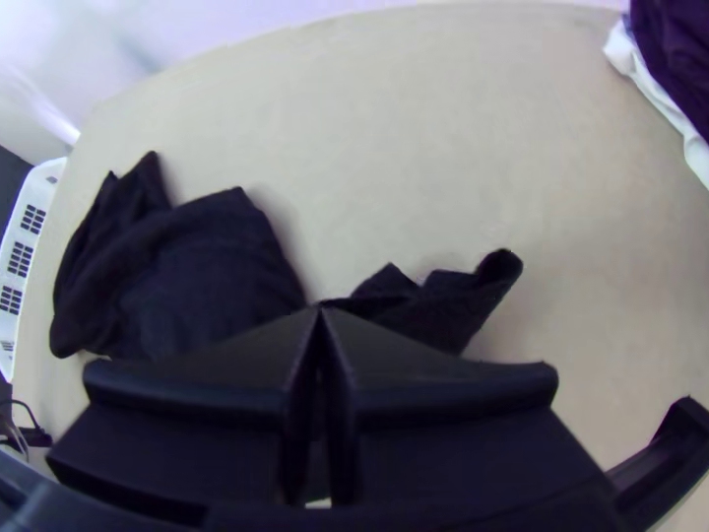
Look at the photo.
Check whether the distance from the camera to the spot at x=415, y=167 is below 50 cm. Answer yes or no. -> Yes.
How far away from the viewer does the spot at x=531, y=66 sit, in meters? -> Around 0.231 m.
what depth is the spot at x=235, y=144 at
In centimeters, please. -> Around 31.6 cm.
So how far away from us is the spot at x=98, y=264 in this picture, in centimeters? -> Around 26.4 cm.
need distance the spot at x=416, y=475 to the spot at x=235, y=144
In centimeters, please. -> Around 34.3 cm.
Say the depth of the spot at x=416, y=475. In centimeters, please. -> Around 3.4 cm.
